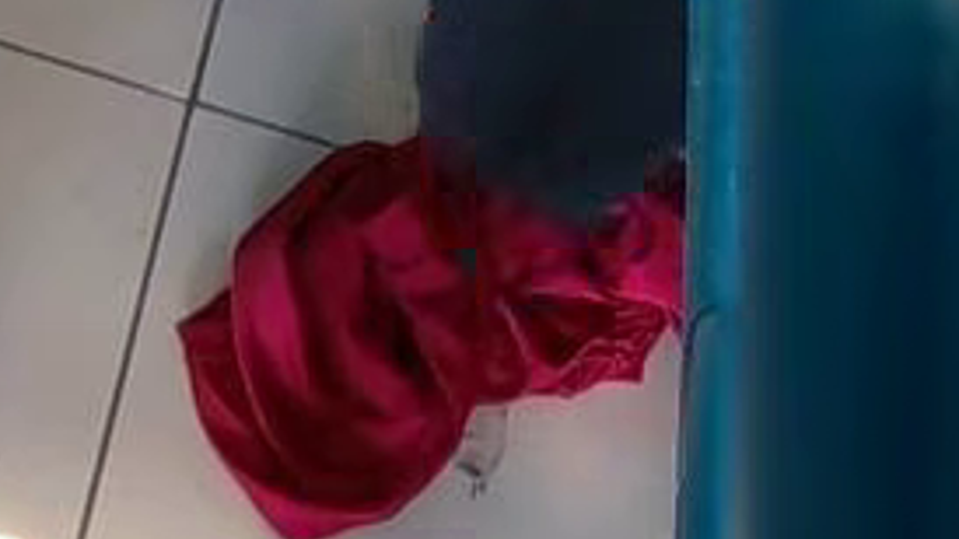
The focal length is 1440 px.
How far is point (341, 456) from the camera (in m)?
0.754
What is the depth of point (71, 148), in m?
0.762
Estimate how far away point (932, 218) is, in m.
0.056
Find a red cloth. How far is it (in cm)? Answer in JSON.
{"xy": [397, 295], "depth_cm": 76.9}
